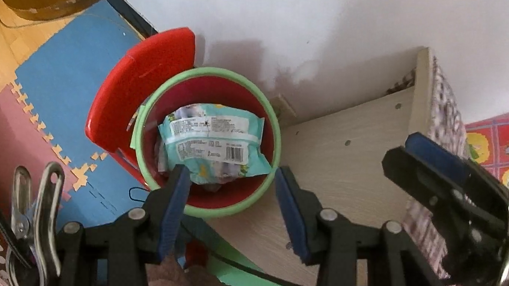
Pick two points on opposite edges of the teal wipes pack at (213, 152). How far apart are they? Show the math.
Actual span ≈ 14.7 cm
Opposite edges: (210, 104), (215, 183)
Span in pixels = √((215 - 210)² + (183 - 104)²) = 79 px
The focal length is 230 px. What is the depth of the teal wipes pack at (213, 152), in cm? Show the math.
Distance from the camera = focal length × actual span / span in pixels = 230 × 14.7 / 79 = 42.8 cm
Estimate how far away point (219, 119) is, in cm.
40.0
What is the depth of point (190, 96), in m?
0.45
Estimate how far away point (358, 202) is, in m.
0.24
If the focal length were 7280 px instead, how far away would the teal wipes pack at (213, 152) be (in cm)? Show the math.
Distance from the camera = focal length × actual span / span in pixels = 7280 × 14.7 / 79 = 1354.6 cm
